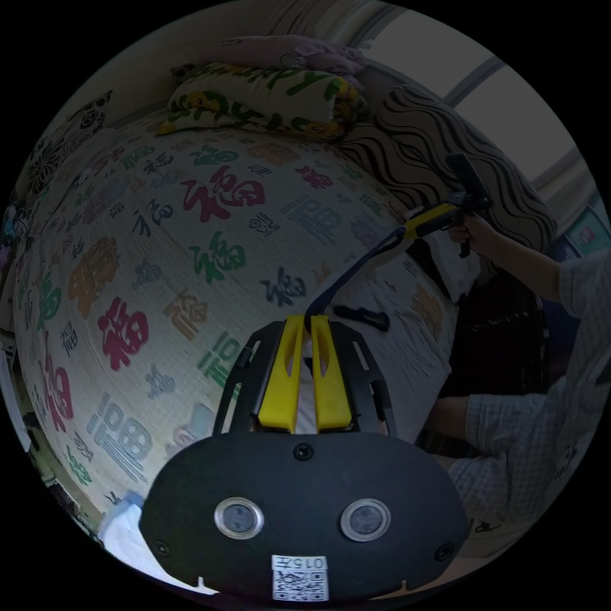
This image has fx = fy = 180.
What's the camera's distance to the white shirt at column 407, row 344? Close to 39.1 cm.
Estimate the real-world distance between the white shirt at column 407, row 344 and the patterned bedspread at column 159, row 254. About 56.9 cm, straight-line.
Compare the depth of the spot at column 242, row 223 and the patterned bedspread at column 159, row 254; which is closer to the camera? The patterned bedspread at column 159, row 254, I think.
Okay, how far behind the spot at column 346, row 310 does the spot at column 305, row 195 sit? My estimate is 6.7 cm.
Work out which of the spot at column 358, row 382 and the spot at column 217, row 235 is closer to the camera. The spot at column 358, row 382 is closer to the camera.
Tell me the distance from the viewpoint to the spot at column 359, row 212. Its depth is about 48.1 cm.
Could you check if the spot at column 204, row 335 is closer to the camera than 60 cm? Yep.
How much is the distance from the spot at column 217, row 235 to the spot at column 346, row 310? The distance is about 29.6 cm.
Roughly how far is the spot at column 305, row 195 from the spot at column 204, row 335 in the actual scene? 41.7 cm
